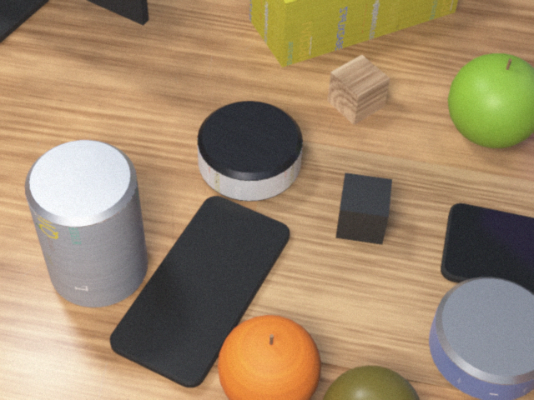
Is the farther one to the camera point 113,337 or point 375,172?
point 375,172

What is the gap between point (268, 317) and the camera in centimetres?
60.3

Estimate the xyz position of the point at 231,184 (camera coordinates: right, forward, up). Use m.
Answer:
(-0.028, 0.715, 0.012)

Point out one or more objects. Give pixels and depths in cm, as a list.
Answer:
- cube (358,89): 76.6 cm
- phone (200,291): 67.1 cm

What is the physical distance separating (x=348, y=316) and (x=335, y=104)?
0.212 metres

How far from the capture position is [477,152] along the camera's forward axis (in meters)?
0.775

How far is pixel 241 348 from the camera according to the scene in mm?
586

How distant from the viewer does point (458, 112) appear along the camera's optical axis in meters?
0.746

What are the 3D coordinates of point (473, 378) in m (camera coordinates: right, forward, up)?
(0.139, 0.613, -0.120)

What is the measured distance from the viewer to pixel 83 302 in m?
0.662

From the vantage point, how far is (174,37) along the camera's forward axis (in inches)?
33.51

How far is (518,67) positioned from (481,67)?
0.095ft

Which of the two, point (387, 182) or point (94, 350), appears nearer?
point (94, 350)

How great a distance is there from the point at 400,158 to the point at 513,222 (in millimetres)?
108

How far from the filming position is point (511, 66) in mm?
734

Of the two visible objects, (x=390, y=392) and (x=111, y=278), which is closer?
(x=390, y=392)

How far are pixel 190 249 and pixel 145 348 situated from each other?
3.52 inches

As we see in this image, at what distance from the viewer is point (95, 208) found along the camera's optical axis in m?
0.590
